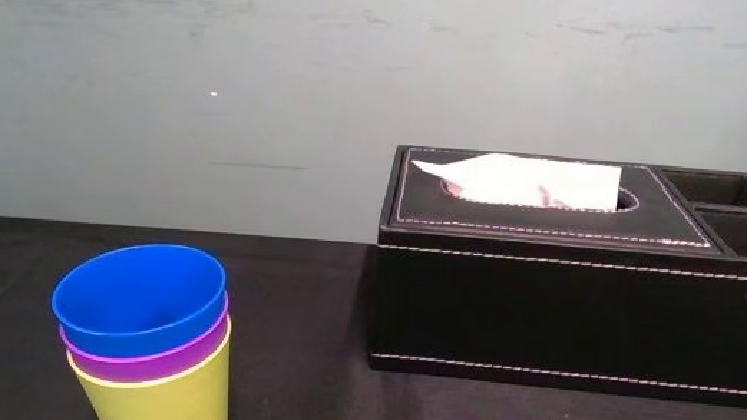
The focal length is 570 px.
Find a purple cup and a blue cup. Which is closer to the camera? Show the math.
Purple cup: at (142, 369), depth ≈ 20.3 cm
Blue cup: at (132, 301), depth ≈ 25.0 cm
Depths: 20.3 < 25.0
Closer to the camera: purple cup
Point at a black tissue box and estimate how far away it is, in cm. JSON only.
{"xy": [681, 294], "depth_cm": 28.4}
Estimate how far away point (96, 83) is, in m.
0.687
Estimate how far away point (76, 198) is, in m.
0.775
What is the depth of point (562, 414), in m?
0.312
